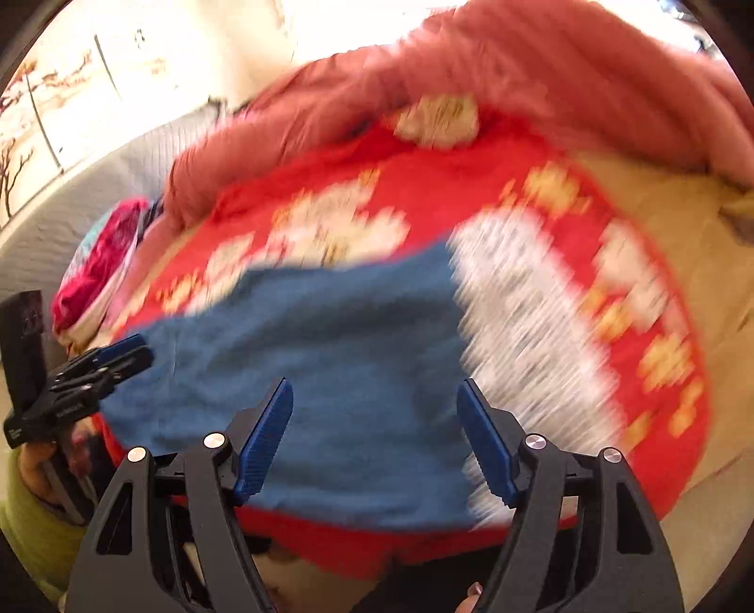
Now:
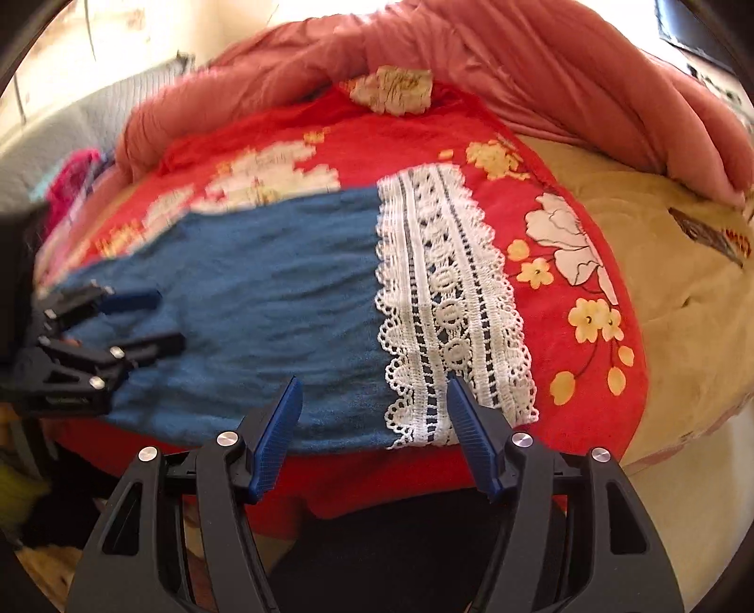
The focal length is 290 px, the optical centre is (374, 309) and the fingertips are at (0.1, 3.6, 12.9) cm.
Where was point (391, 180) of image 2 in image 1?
[464, 232]
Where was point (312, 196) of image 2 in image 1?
[382, 249]
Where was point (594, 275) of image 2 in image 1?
[664, 310]
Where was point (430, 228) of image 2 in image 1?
[510, 287]
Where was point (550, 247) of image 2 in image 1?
[622, 288]
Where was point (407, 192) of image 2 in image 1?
[479, 243]
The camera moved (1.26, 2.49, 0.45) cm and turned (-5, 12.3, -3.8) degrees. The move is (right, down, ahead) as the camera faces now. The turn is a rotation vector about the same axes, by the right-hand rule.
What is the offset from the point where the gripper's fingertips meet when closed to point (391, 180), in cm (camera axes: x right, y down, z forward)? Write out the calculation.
Match in image 1: (464, 232)
Lens distortion: too large to triangulate
Estimated depth ~ 22.6 cm
Right of the camera ~ 1.5 cm
Down from the camera ~ -10.8 cm
Offset = (right, down, depth) - fingertips = (1.5, -10.8, 22.6) - (0.1, 3.6, 12.9) = (1.4, -14.4, 9.7) cm
Between the fingers? no
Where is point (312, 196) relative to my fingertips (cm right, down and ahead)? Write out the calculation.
Match in image 1: (382, 249)
Lens distortion: too large to triangulate
Estimated depth ~ 24.6 cm
Right of the camera ~ -5.7 cm
Down from the camera ~ -10.3 cm
Offset = (right, down, depth) - fingertips = (-5.7, -10.3, 24.6) - (0.1, 3.6, 12.9) = (-5.8, -13.9, 11.7) cm
Between the fingers? no
